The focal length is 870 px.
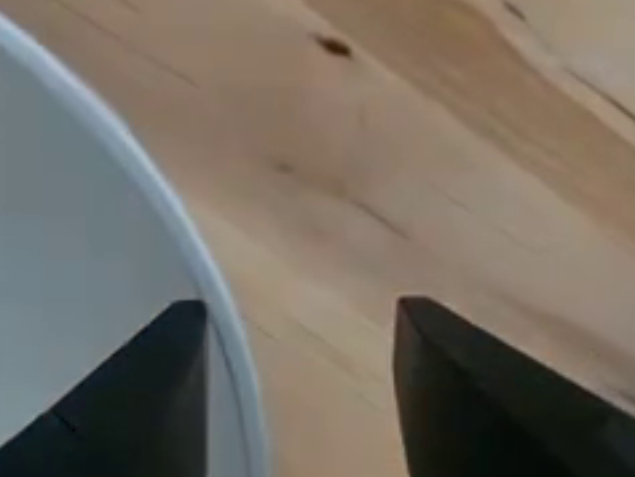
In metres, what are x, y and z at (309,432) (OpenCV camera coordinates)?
(-0.002, 0.042, 0.190)

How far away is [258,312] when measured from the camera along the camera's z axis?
180mm

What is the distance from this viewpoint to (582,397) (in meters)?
0.080

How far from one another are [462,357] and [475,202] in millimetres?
94

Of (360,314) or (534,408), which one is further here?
(360,314)

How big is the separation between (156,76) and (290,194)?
0.035m

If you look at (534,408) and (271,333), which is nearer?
(534,408)

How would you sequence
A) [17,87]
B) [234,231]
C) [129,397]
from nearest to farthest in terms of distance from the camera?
[129,397], [17,87], [234,231]

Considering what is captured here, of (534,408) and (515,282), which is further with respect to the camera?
(515,282)

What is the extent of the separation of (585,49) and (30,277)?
0.384 ft

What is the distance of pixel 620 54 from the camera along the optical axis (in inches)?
6.82

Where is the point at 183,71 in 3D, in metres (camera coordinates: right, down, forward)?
(-0.026, -0.032, 0.162)

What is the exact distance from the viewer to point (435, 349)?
0.091 meters

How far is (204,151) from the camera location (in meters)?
0.168

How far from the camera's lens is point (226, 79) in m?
0.164

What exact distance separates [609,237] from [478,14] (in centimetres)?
5.4

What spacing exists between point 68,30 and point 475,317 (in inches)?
3.97

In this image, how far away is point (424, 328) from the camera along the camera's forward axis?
9.8 cm

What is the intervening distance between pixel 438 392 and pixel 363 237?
8.9 cm

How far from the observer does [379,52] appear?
6.55 inches

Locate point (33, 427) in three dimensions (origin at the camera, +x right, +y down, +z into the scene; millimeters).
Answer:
(-23, 16, 70)

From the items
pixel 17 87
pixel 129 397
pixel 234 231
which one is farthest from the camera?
pixel 234 231

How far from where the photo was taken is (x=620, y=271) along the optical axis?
187 mm
